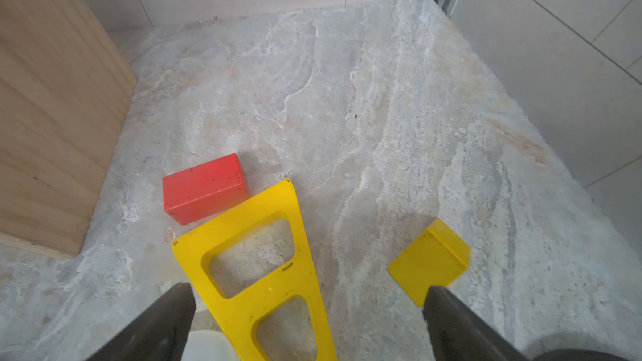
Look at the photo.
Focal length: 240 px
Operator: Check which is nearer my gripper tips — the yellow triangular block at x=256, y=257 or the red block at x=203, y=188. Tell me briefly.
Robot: The closer one is the yellow triangular block.
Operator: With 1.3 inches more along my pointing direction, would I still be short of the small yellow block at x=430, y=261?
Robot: Yes.
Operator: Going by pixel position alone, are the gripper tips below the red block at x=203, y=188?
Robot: Yes.
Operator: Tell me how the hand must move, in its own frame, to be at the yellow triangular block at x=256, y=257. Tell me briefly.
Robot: Go 1.5 inches left, 2.3 inches down and 2.8 inches forward.
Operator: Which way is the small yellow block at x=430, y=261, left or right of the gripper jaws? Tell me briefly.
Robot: Hmm, right.
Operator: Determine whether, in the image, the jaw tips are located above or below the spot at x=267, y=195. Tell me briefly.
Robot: The jaw tips appear below the spot at x=267, y=195 in the image.
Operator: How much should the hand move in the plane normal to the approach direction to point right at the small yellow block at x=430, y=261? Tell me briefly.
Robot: You'd move 3.1 inches right and 1.5 inches down.
